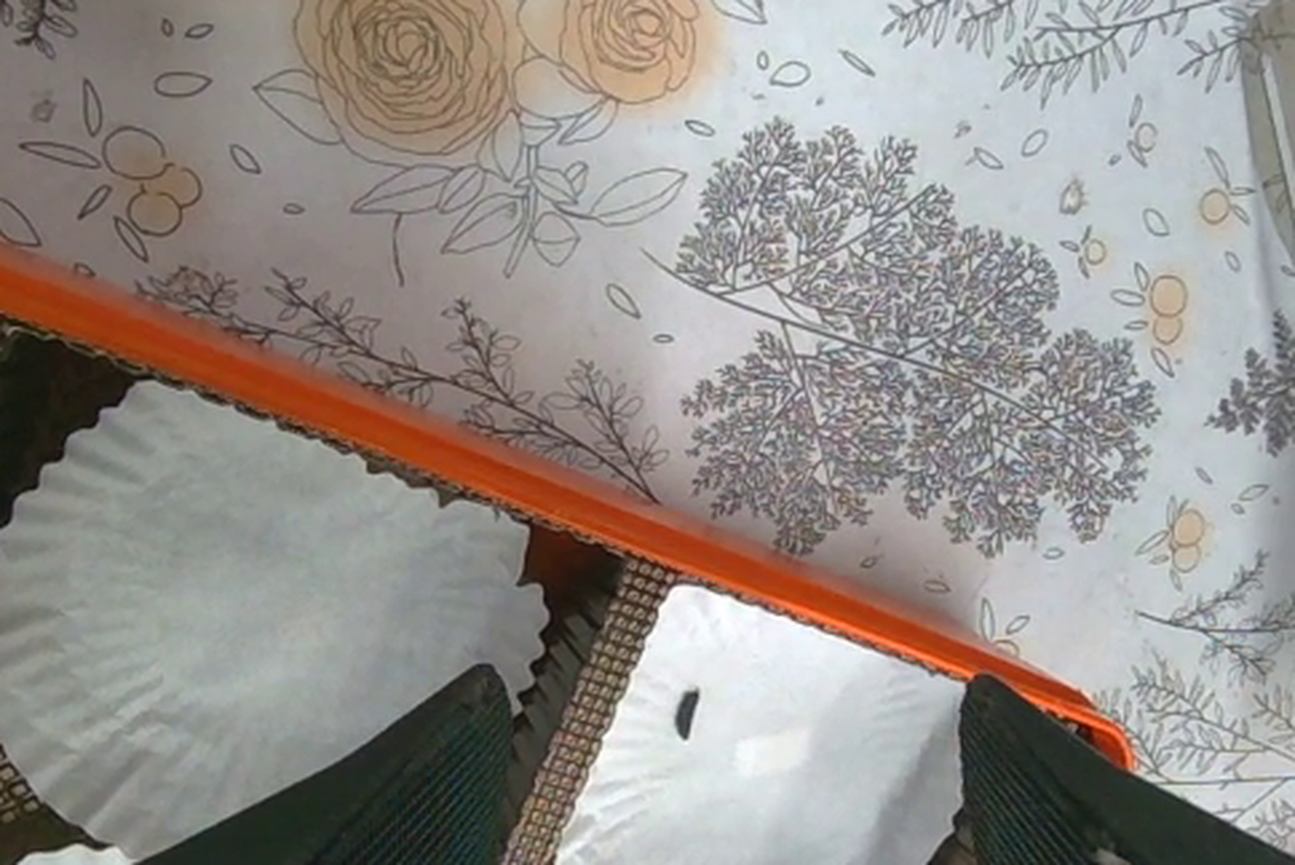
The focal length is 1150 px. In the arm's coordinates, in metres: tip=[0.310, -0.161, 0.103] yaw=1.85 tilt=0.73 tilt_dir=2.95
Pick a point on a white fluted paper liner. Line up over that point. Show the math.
White fluted paper liner: pixel (242, 598)
Going straight down, the gripper lands at: (612, 575)
Error right in the picture ≈ -0.063 m
Error up in the picture ≈ -0.005 m
Picture right, in the arm's axes = (cos(yaw), sin(yaw)) = (cos(1.85), sin(1.85)) = (-0.276, 0.961)
Picture up, in the arm's axes = (-sin(yaw), cos(yaw)) = (-0.961, -0.276)
Move = error right × picture right + error up × picture up = -0.063 × (-0.276, 0.961) + (-0.005) × (-0.961, -0.276) = (0.022, -0.059) m
New position = tip + move = (0.310, -0.161) + (0.022, -0.059) = (0.332, -0.220) m
Length of the move = √(0.022² + (-0.059)²) = 0.063 m
Already lined up (within 0.02 m)? 0.063 ≥ 0.02, so no
